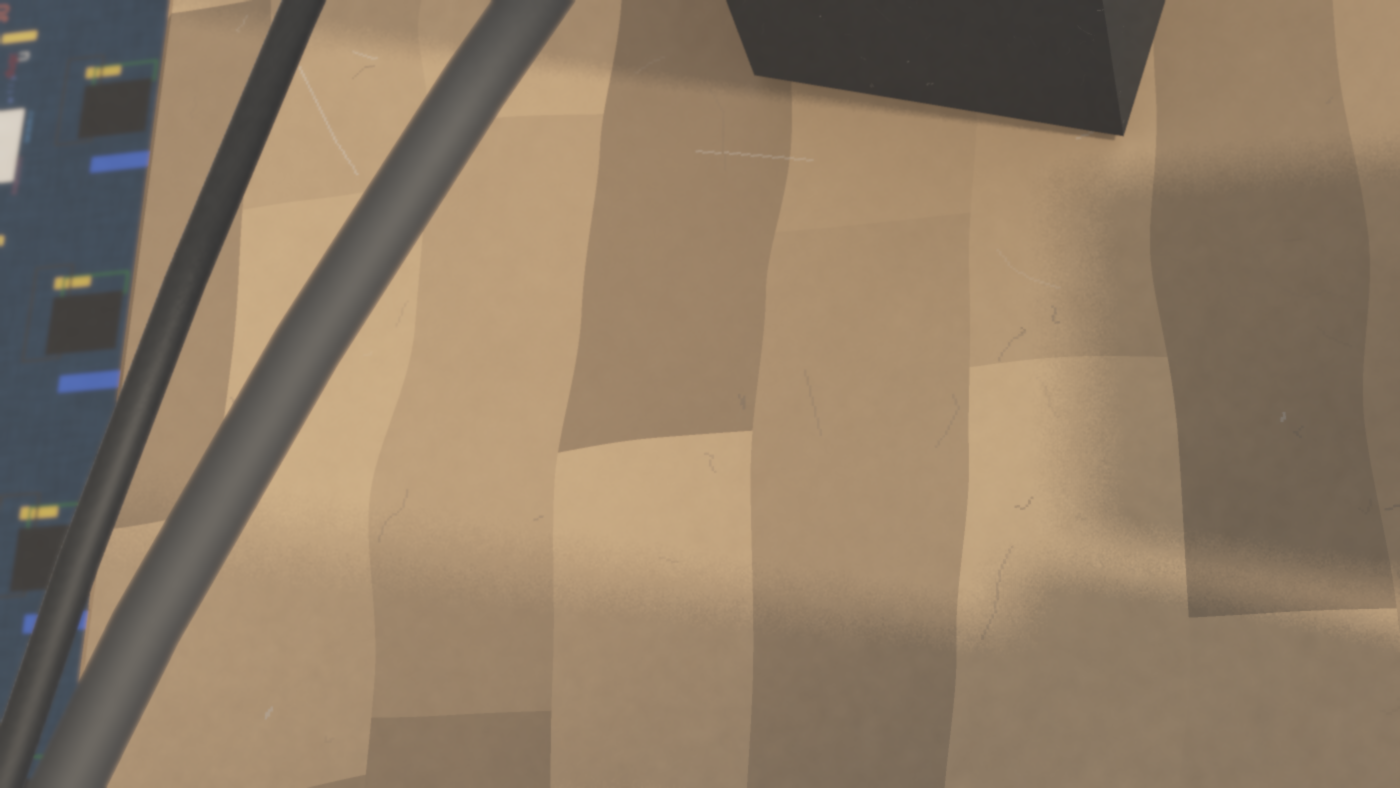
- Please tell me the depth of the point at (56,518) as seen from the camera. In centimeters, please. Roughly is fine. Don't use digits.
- one hundred fifty-one centimetres
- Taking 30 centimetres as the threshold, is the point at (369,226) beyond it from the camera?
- no
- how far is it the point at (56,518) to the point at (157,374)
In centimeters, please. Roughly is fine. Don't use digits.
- one hundred thirty centimetres
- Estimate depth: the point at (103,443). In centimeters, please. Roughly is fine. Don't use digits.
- twenty-five centimetres
